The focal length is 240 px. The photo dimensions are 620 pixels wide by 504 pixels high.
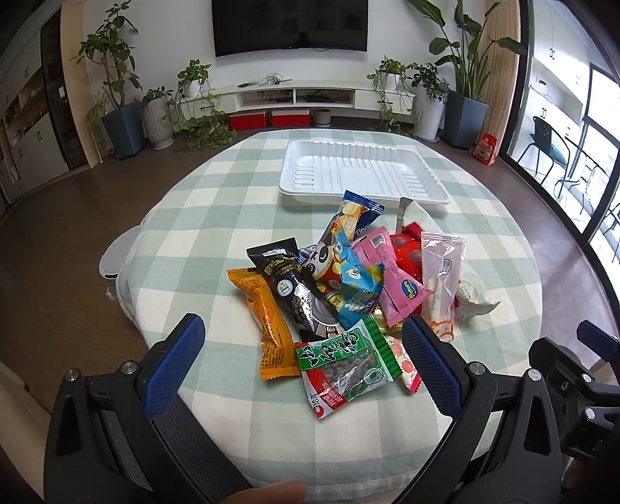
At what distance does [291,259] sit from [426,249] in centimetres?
14.3

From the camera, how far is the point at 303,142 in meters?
0.494

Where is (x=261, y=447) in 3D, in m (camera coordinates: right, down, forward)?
(-0.036, 0.173, 0.155)

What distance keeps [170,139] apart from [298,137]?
6.691 feet

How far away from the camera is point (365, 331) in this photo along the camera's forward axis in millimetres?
202

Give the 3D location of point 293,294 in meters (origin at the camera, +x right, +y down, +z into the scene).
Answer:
(-0.009, 0.042, 0.226)

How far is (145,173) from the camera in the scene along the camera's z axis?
1606mm

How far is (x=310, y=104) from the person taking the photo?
183.6cm

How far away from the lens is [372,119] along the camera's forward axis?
2.106 m

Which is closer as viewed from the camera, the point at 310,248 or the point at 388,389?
the point at 388,389

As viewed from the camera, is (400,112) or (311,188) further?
(400,112)

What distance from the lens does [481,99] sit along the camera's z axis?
4.953 ft

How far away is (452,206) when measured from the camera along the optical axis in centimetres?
39.5

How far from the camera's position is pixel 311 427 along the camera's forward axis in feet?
0.557

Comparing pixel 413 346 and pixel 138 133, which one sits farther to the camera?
pixel 138 133

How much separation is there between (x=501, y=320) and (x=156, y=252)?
502 mm

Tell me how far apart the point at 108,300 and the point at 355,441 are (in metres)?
1.191

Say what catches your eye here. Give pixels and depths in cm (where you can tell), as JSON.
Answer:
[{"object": "pink packet", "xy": [391, 279], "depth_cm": 22.5}, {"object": "clear packet", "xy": [442, 279]}, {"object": "orange bar", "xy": [271, 330], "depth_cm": 21.0}, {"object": "black packet", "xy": [291, 287], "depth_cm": 23.0}, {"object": "green packet", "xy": [348, 358], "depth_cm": 18.8}, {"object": "empty white tray", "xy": [360, 170], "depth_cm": 47.4}]
